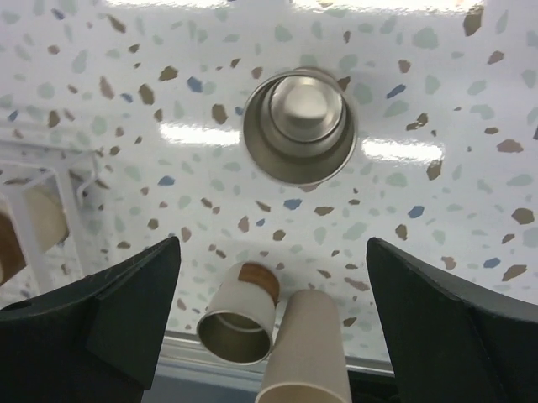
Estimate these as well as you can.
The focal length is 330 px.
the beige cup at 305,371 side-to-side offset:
Right: 0.027m
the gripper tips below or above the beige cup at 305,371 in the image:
Above
